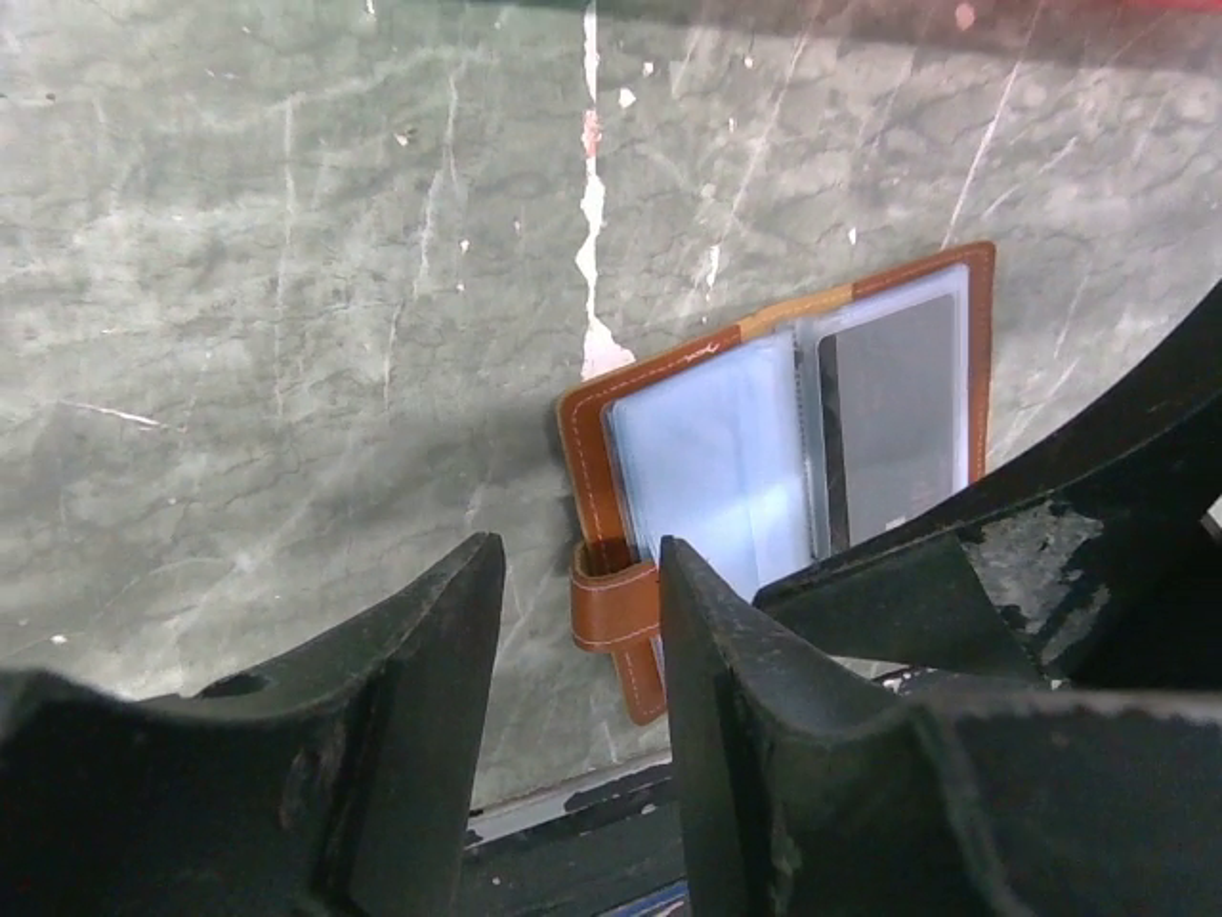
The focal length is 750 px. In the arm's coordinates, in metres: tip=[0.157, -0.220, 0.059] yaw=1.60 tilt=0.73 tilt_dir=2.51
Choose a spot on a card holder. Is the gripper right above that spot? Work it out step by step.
Card holder: at (808, 362)
Going straight down, the gripper lands at: (519, 480)
Gap right in the image ≈ 0.082 m
Gap up in the image ≈ 0.026 m
Image right, in the arm's axes = (cos(yaw), sin(yaw)) = (cos(1.60), sin(1.60)) = (-0.029, 1.000)
Image up, in the arm's axes = (-sin(yaw), cos(yaw)) = (-1.000, -0.029)
Move = gap right · image right + gap up · image up = 0.082 · (-0.029, 1.000) + 0.026 · (-1.000, -0.029) = (-0.028, 0.081) m
Goal = tip + move = (0.157, -0.220) + (-0.028, 0.081) = (0.129, -0.139) m
Distance to move = √((-0.028)² + 0.081²) = 0.086 m
Lined up (within 0.02 m)? 0.086 ≥ 0.02, so no
